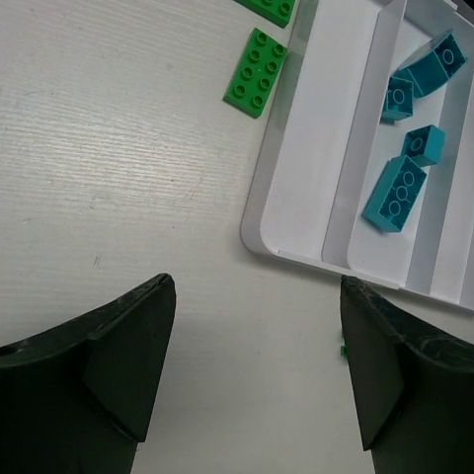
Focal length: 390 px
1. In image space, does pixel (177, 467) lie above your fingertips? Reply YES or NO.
NO.
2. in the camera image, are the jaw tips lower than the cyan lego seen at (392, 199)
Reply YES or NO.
YES.
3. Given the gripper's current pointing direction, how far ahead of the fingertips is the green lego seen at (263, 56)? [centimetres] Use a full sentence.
Ignoring sideways offset, the green lego seen at (263, 56) is ahead of the fingertips along the gripper's pointing direction by 23 cm.
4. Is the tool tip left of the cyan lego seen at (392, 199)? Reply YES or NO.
YES
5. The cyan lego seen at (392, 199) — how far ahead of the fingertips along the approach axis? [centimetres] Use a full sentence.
The axial distance from the jaws to the cyan lego seen at (392, 199) is 17 cm.
